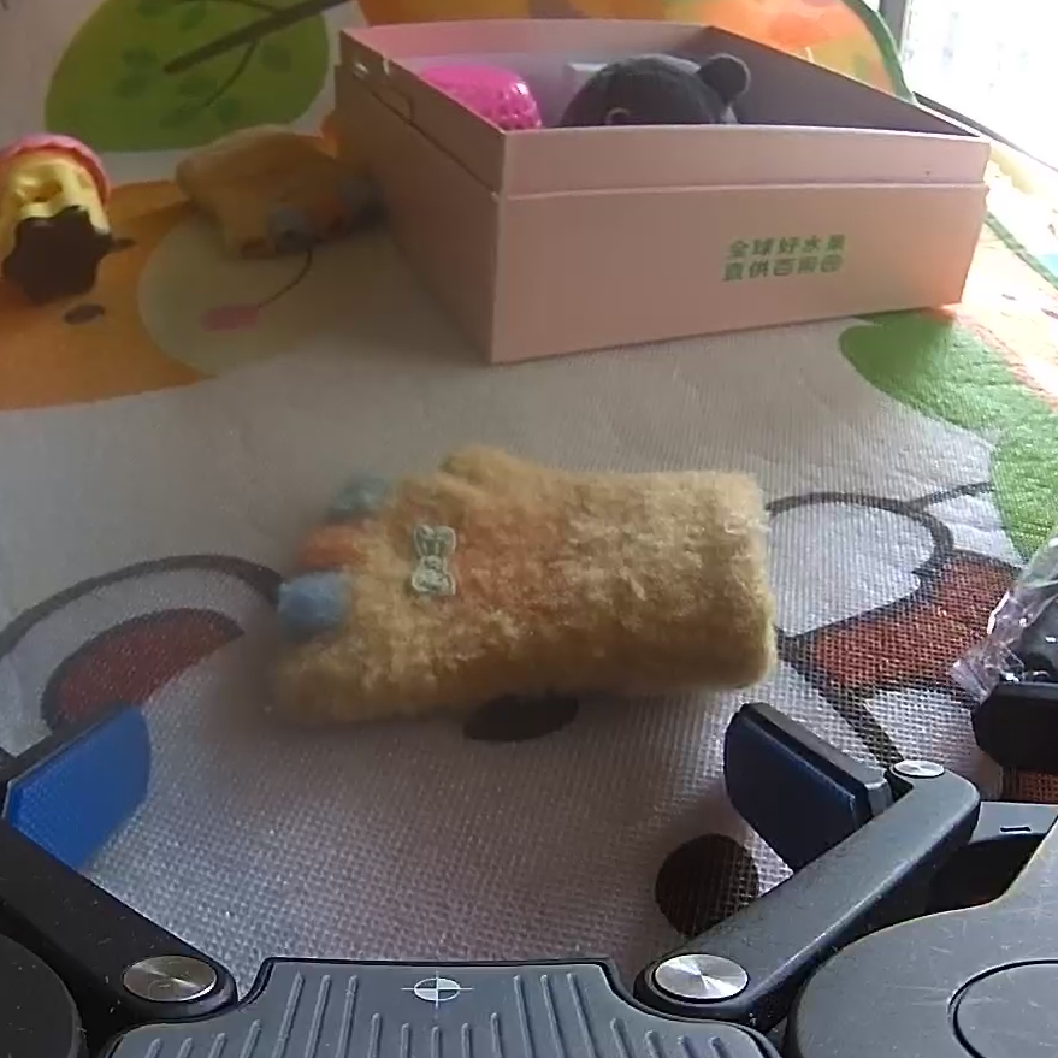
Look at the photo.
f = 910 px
viewer distance to the pink box - 25.7 centimetres.
depth of the fuzzy tan mitten at pixel (474,580) - 16.7 centimetres.
